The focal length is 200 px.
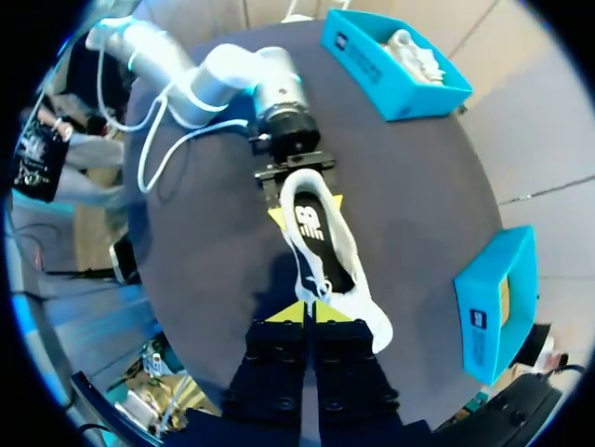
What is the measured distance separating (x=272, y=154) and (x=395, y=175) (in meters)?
0.255

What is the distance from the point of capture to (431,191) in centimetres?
38.5

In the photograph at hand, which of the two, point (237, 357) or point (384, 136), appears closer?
point (237, 357)

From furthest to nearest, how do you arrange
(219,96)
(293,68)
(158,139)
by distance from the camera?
(158,139), (293,68), (219,96)

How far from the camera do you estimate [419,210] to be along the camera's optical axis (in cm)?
37.4

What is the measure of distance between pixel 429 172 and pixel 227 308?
20.46 inches

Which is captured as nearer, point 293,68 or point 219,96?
point 219,96

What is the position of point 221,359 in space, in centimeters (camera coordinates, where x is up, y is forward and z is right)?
(-26.0, 29.7, -17.7)

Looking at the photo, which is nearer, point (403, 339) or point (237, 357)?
point (237, 357)

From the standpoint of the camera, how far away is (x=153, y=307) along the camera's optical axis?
0.288 metres

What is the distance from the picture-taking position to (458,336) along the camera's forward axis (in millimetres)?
358

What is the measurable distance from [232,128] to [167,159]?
0.527 feet

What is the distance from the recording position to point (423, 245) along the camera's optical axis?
1.205ft

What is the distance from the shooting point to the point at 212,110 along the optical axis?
27.3cm

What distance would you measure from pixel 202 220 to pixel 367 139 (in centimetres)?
37.3

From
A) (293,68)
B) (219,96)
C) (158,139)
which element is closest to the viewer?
(219,96)

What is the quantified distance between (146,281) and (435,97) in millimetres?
762

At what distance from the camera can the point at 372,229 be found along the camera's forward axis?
1.171 ft

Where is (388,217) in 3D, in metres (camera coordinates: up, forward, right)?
(0.023, 0.363, 0.153)

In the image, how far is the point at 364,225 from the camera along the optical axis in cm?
35.6

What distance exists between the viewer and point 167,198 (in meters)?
0.317

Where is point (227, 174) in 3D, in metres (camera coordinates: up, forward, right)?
(0.103, 0.337, -0.157)

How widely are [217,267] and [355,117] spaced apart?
42.2cm
